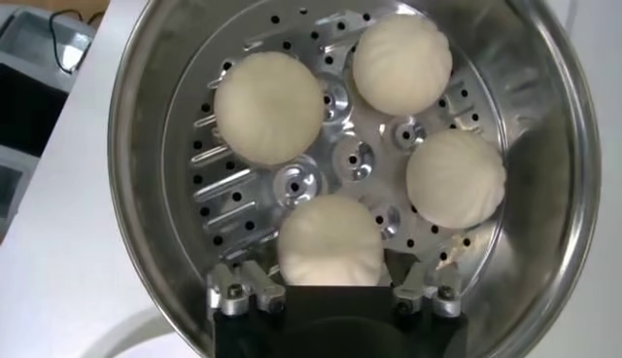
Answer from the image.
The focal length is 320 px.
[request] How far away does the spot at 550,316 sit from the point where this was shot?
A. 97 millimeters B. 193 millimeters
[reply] B.
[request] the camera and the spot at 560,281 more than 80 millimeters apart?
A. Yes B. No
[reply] A.
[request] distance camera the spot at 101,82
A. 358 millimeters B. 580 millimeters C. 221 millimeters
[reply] A.
